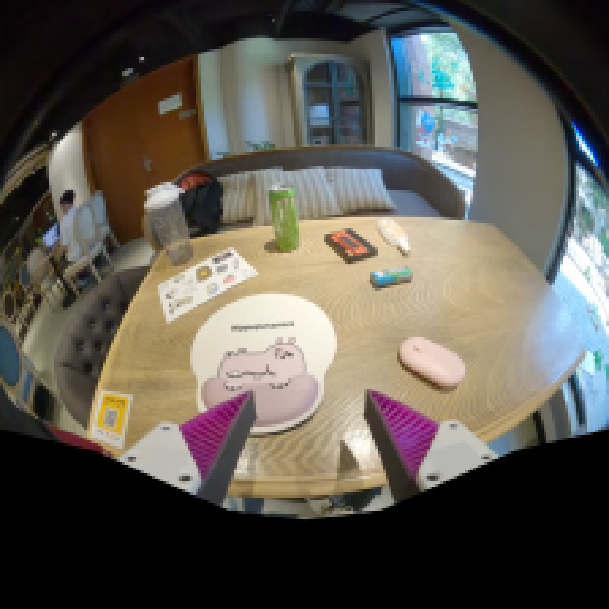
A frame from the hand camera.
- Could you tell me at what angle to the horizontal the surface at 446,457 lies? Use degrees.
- roughly 43°
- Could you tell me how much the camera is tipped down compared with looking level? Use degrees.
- roughly 44°
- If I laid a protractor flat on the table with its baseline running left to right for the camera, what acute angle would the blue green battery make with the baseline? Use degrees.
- roughly 8°
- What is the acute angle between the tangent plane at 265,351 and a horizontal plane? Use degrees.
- roughly 2°
